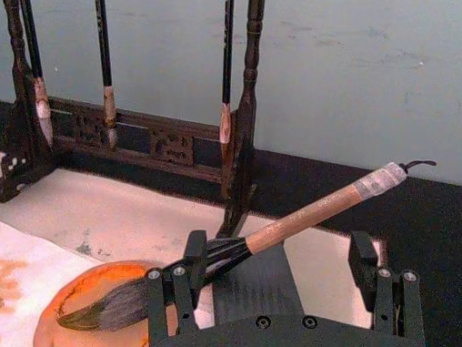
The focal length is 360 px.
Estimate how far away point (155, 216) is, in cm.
37.8
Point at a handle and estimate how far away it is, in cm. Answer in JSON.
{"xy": [386, 178], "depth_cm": 23.2}
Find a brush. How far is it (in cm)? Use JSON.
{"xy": [122, 308], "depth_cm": 24.6}
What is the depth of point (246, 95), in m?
0.32
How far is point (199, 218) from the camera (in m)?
0.38
